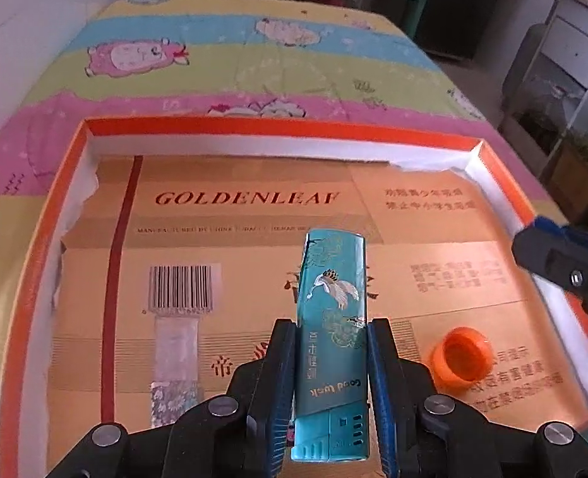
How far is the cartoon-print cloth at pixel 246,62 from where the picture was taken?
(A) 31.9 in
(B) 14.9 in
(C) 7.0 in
B
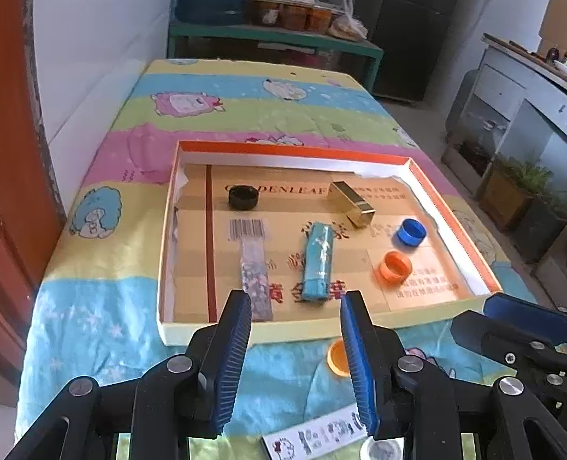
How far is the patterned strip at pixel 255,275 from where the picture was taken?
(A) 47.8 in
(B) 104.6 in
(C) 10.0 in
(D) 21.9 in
C
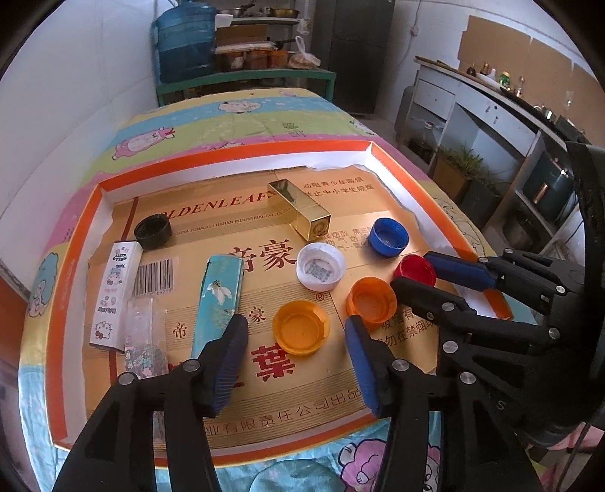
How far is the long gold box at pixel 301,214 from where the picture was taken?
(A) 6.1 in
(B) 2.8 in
A
